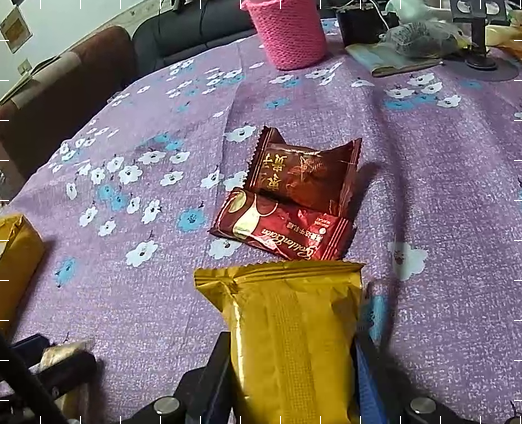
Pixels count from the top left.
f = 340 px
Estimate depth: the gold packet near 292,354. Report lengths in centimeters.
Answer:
9.6 centimeters
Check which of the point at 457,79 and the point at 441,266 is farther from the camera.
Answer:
the point at 457,79
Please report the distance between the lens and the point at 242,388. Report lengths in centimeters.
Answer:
9.2 centimeters
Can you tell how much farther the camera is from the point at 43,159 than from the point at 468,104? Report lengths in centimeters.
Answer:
99.7 centimeters
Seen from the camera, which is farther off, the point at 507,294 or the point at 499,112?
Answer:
the point at 499,112
